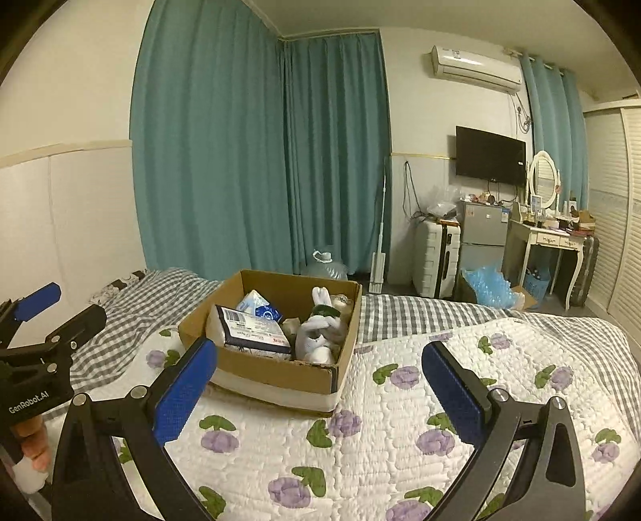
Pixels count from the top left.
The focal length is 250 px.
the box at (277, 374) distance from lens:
0.253m.
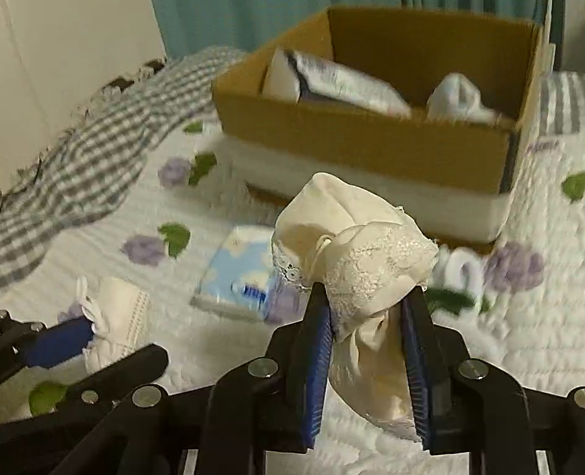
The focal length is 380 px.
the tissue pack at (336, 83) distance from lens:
0.262m.
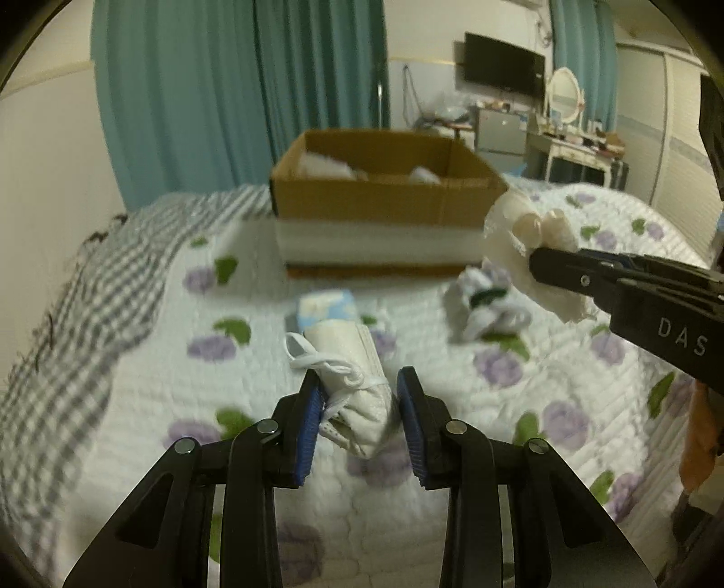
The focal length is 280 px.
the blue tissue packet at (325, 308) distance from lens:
0.236m.
